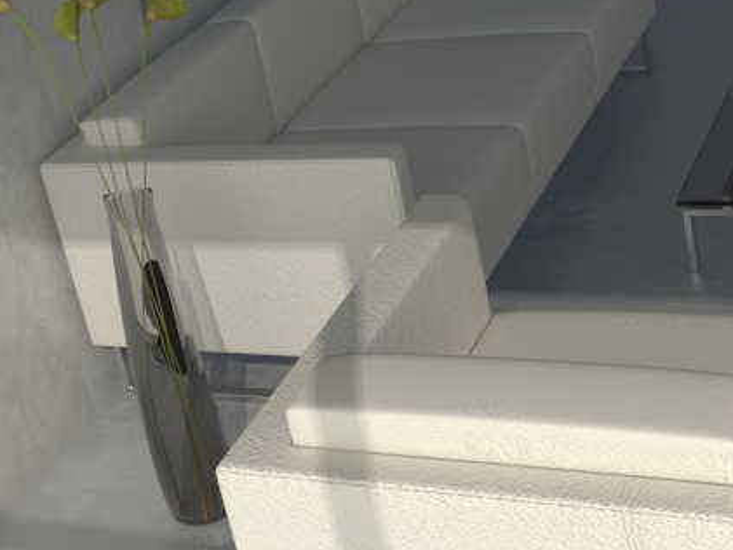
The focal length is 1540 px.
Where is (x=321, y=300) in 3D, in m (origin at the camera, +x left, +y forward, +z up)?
(0.09, 3.04, -0.05)

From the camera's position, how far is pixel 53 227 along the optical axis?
10.7ft

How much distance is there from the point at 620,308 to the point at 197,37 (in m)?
1.11

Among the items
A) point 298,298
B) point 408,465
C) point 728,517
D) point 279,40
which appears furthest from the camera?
point 279,40

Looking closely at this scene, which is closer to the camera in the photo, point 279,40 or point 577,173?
point 279,40

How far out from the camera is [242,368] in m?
3.45

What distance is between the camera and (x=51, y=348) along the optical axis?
326cm

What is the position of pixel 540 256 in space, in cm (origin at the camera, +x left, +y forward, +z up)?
(-40, 365, 5)

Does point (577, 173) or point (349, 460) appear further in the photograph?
point (577, 173)

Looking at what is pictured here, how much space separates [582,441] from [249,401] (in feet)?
5.06

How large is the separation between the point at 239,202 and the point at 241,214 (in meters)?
0.03

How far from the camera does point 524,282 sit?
140 inches

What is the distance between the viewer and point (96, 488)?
10.3ft

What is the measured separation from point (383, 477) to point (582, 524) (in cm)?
25

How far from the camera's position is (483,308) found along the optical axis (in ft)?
8.75

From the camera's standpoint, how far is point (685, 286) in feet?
11.2

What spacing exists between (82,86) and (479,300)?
1153mm

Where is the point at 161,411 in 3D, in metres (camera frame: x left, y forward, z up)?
(0.38, 2.83, -0.25)

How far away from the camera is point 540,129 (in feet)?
11.5

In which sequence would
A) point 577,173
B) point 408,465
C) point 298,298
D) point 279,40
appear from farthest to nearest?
point 577,173, point 279,40, point 298,298, point 408,465

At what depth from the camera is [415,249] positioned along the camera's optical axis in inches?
97.2

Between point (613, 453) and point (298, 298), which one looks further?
point (298, 298)

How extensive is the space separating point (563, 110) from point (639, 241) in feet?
1.14
